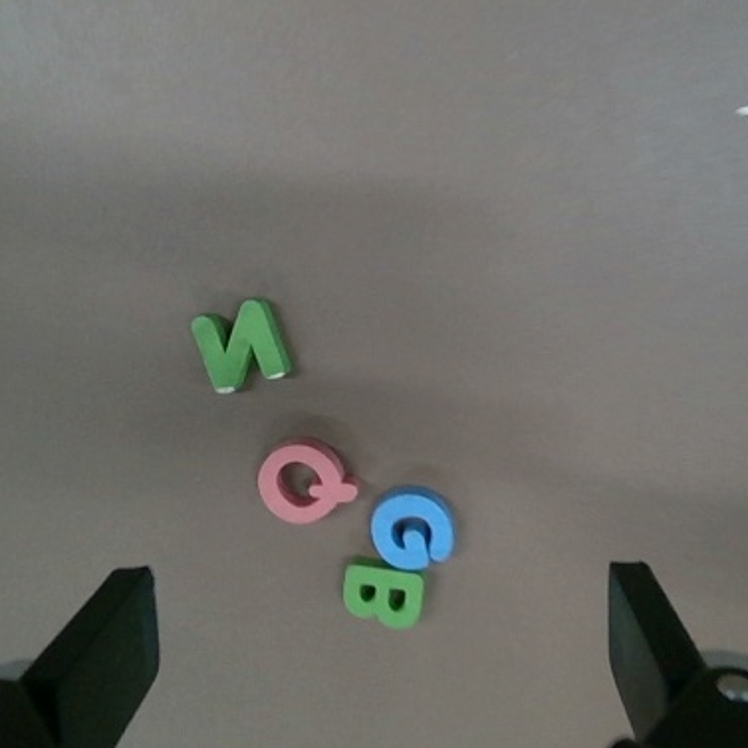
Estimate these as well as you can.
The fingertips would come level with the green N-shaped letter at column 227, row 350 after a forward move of 5.3 inches.
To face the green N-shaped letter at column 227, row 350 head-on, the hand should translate 2.6 inches left and 1.0 inches up.
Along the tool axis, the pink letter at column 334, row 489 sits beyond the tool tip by 5.2 inches.
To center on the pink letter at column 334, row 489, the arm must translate left.
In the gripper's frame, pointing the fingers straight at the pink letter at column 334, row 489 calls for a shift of 1.0 inches left and 1.2 inches down.
